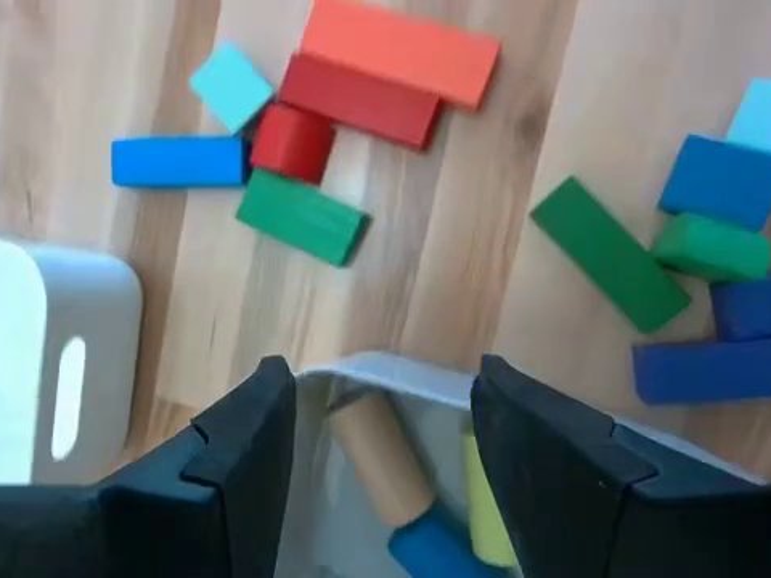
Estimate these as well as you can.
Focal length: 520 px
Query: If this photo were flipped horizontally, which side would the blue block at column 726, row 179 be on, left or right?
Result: Left.
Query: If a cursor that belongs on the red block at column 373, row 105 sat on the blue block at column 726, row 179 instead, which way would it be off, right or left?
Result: Right.
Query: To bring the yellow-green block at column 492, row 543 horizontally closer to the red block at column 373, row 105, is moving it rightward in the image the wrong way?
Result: Yes.
